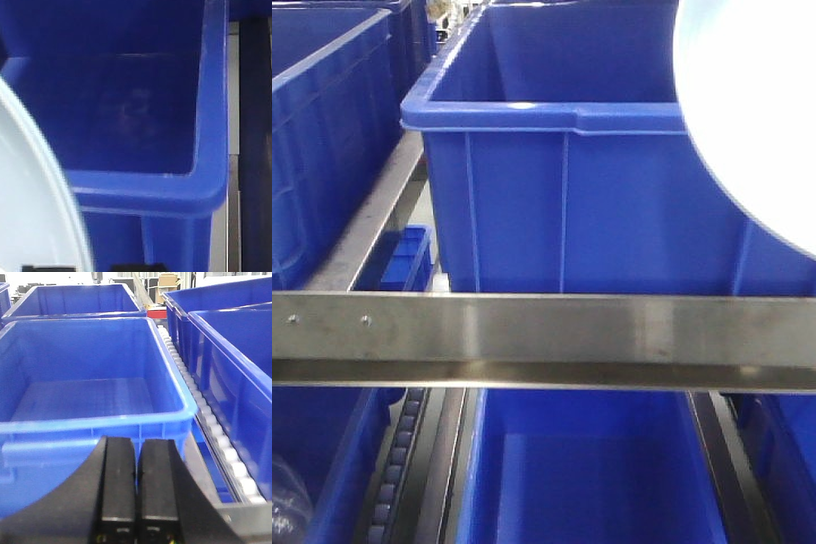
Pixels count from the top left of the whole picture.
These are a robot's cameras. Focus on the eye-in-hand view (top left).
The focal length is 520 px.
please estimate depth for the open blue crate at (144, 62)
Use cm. 70.6 cm.
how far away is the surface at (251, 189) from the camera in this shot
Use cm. Depth: 46.9 cm.
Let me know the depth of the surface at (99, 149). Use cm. Looks like 56.8 cm.
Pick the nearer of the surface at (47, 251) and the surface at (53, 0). Pretty sure it's the surface at (47, 251).
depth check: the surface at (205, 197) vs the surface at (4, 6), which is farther The surface at (4, 6), by depth.
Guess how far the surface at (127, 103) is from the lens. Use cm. Close to 63.5 cm.
